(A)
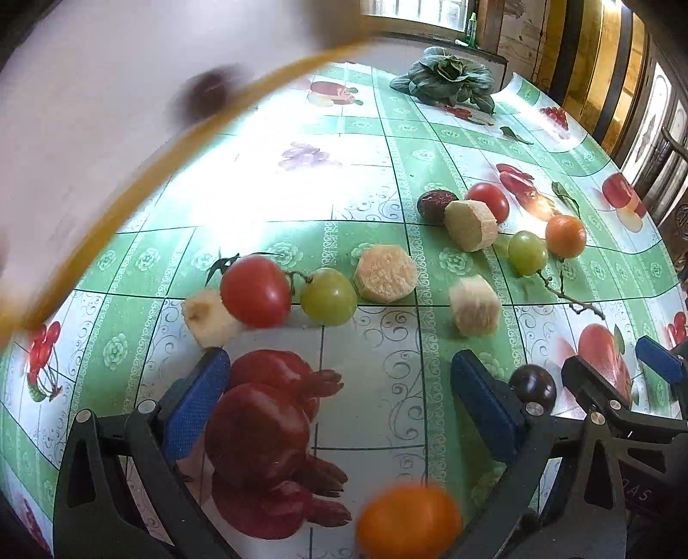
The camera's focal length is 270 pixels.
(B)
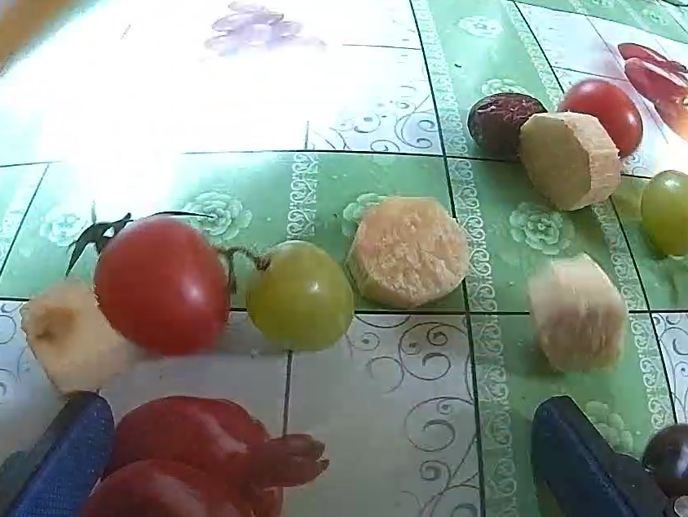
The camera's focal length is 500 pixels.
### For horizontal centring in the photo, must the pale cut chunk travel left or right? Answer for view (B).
right

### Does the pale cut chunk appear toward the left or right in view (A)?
left

